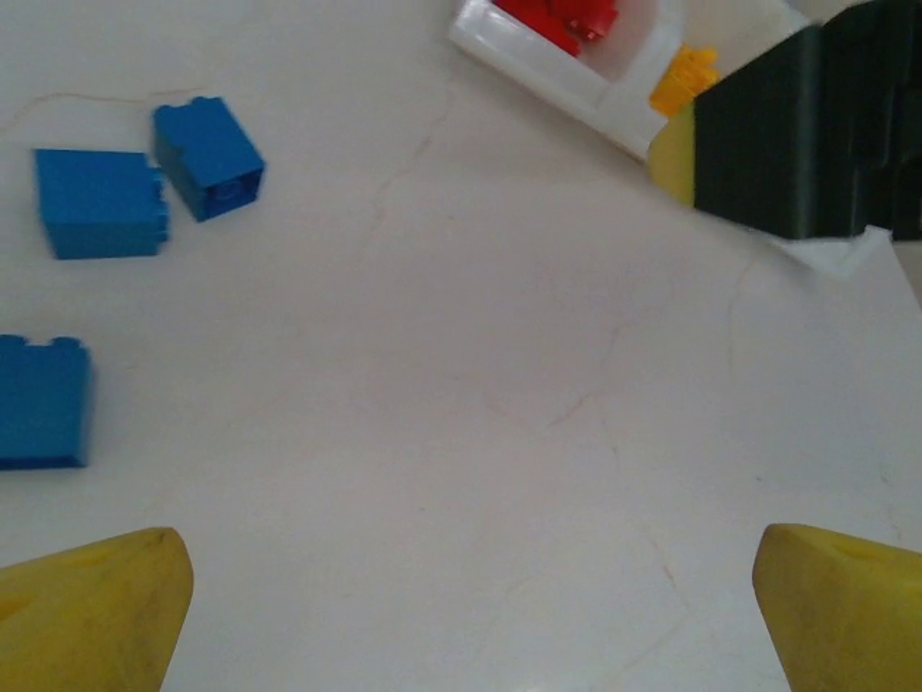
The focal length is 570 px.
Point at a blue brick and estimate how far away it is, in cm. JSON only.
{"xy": [101, 205], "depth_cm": 21.6}
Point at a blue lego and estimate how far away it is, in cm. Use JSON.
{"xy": [206, 154], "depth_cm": 24.0}
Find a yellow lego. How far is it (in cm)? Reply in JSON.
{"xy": [689, 75], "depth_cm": 41.1}
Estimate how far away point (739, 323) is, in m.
0.418
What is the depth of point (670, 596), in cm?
31.5
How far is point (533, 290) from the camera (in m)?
0.339
